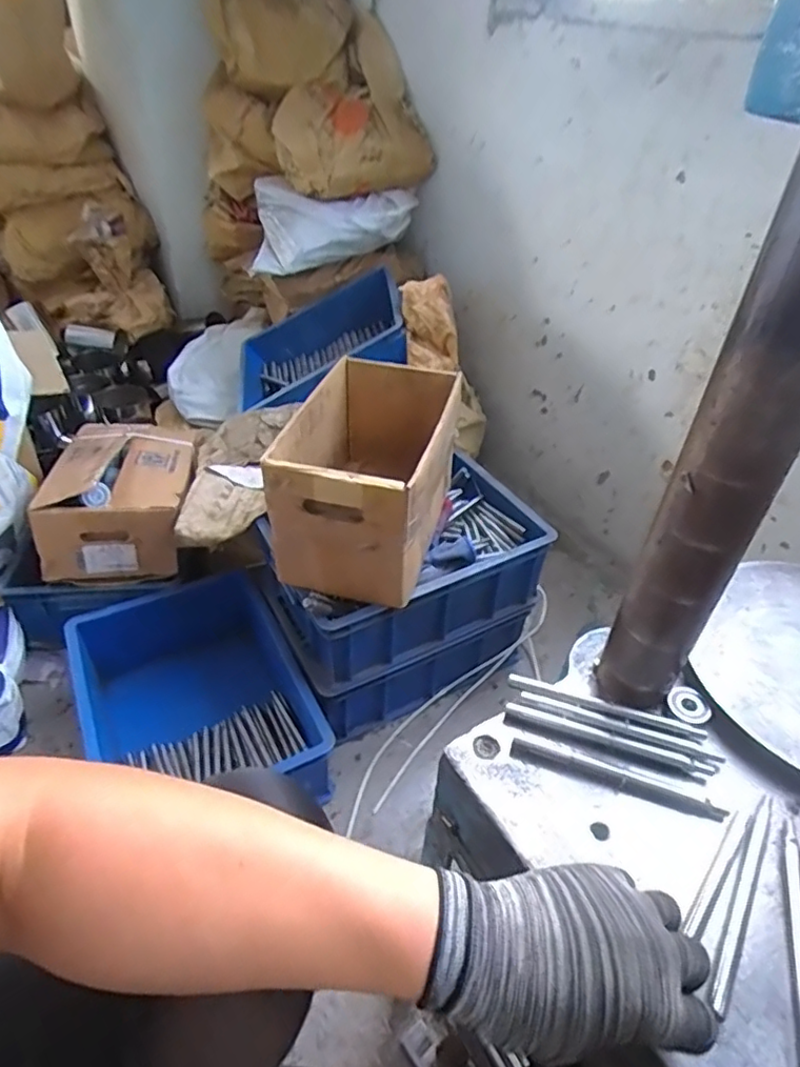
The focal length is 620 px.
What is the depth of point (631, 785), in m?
0.473
